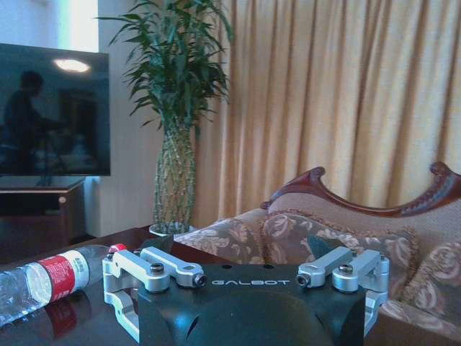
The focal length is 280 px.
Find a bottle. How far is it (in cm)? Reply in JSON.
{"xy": [32, 285], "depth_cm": 38.0}
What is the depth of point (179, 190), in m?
2.045
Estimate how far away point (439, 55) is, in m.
1.667
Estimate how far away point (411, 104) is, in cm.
178.0
